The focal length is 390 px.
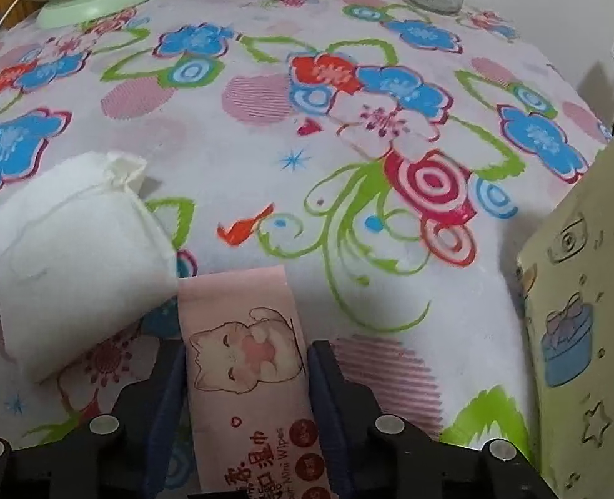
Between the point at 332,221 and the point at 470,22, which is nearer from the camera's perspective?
the point at 332,221

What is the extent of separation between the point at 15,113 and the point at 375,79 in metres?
0.272

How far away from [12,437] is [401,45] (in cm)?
37.8

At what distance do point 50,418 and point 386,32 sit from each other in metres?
0.383

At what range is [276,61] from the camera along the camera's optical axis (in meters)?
0.260

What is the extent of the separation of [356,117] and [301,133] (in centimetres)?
3.9

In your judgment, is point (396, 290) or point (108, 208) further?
point (396, 290)

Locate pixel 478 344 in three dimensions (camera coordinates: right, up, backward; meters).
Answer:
(0.069, -0.036, -0.139)

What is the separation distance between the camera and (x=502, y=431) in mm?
118

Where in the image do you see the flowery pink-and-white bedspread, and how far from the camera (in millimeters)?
(250,121), 210 millimeters

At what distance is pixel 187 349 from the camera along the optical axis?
11.3 cm

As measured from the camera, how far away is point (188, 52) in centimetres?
26.9

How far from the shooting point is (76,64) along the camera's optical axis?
0.863ft

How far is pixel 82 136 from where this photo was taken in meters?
0.198

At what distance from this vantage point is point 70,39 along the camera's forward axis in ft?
0.996

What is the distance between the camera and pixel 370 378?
0.420ft

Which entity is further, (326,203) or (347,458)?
(326,203)

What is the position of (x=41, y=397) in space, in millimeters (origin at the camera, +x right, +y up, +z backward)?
(-95, -55, -109)
